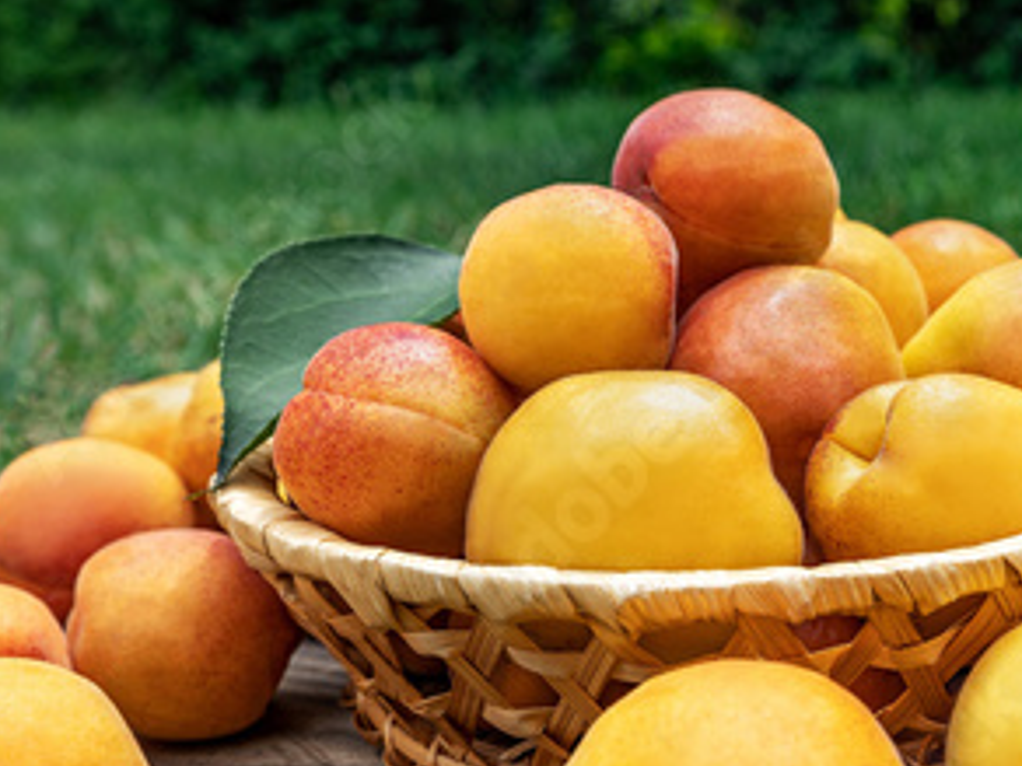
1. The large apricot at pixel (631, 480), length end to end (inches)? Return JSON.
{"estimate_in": 2.0}
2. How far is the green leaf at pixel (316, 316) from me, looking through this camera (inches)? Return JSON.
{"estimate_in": 17.8}
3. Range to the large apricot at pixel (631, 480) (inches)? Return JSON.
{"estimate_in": 14.8}
